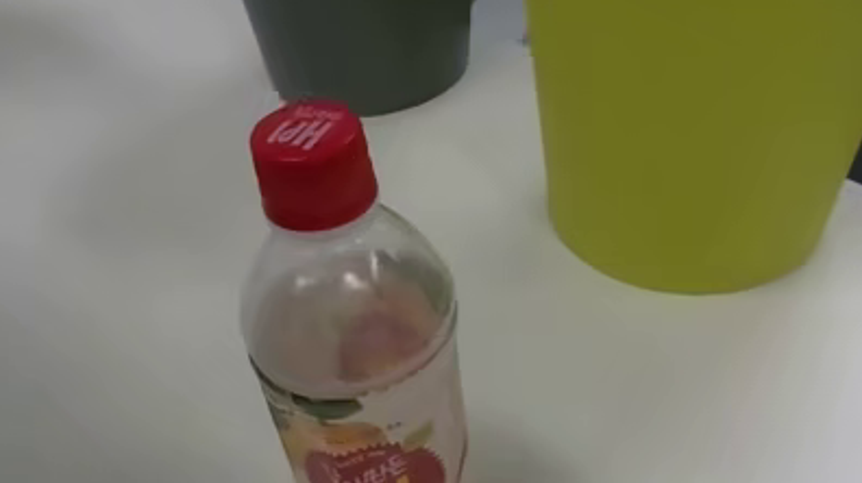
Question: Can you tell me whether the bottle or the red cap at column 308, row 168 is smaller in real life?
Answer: The red cap.

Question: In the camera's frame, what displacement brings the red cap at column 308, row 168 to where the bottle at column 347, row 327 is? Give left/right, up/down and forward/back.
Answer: 0.3 in to the right, 1.5 in down, 1.1 in forward.

